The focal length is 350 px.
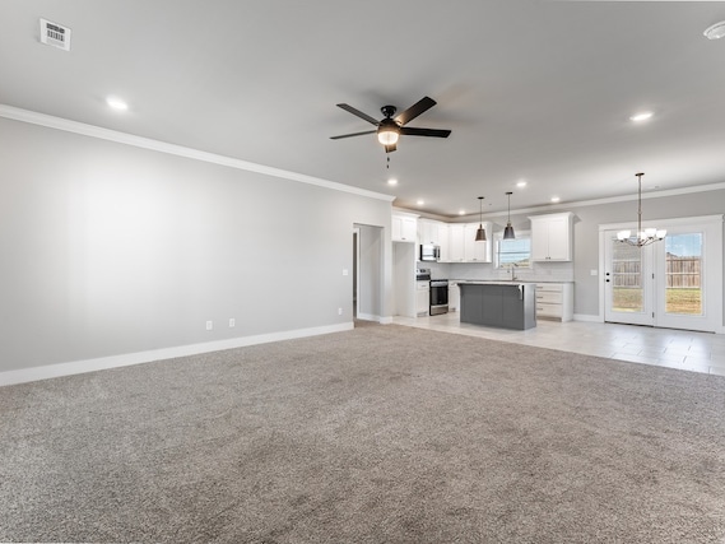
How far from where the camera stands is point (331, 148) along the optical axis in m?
4.68

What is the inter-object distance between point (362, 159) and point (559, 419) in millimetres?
4003

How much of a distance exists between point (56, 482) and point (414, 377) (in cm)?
294

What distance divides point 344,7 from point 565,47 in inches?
64.2

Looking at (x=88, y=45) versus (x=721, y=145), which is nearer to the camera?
(x=88, y=45)

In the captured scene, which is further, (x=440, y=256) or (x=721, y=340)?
(x=440, y=256)

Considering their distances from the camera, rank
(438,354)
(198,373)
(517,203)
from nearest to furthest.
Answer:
(198,373)
(438,354)
(517,203)

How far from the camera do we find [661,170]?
5611 mm

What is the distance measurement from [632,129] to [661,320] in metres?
5.01

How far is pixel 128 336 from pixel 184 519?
3325 millimetres

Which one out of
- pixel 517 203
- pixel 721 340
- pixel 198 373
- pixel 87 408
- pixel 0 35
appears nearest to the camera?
pixel 0 35

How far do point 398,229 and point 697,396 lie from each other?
581cm

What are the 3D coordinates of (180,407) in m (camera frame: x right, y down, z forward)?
(-1.55, 1.15, 2.97)

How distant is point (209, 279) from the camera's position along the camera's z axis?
4.93m

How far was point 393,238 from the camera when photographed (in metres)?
8.09

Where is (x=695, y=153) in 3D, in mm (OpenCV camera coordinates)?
(4526, -1613, 4812)

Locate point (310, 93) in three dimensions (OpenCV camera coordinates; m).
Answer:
(-0.49, -1.66, 3.25)

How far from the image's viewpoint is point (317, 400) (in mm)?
3116

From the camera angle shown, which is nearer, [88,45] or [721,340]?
[88,45]

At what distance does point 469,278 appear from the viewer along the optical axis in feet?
32.9

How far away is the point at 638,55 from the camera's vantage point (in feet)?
8.62

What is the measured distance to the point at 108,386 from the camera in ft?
11.4

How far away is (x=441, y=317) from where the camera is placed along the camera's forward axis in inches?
339
